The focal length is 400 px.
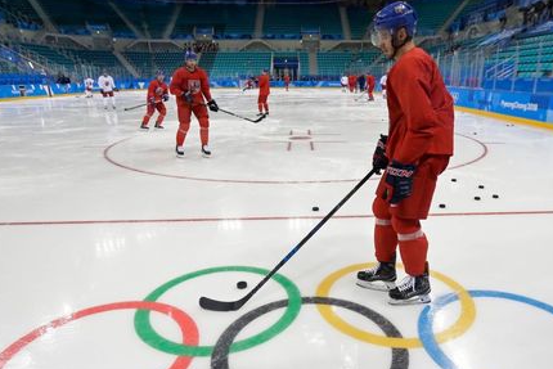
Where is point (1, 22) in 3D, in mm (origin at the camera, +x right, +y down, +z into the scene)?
(-20864, -12398, 34658)

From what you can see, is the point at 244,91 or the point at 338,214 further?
the point at 244,91

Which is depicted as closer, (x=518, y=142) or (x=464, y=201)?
(x=464, y=201)

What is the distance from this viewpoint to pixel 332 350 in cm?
203

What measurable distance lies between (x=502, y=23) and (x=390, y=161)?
32.7 m

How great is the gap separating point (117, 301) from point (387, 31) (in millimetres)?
2339

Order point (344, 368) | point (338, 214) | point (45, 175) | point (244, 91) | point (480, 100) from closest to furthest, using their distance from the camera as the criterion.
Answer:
point (344, 368) → point (338, 214) → point (45, 175) → point (480, 100) → point (244, 91)

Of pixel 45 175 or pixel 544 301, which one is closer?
pixel 544 301

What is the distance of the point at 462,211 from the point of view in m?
4.14

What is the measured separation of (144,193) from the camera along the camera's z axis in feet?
16.7

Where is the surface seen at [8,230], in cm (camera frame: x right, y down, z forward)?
(-241, 44, 400)

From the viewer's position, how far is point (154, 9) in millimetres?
45233

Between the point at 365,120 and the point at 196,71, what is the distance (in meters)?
7.26

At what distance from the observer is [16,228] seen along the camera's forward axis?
13.3 feet

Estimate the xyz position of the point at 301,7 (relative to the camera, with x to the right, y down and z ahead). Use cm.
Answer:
(300, -1947, 4525)

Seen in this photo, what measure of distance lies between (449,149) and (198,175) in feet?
14.1

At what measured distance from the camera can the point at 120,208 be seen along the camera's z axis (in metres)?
4.52

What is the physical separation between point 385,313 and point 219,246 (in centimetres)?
160

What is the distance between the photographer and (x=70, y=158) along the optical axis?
7.47 meters

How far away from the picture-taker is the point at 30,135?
1038 centimetres

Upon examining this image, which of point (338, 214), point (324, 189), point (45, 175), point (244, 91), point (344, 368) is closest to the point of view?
point (344, 368)

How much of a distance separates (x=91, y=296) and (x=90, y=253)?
2.46 ft

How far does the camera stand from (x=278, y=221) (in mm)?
3999
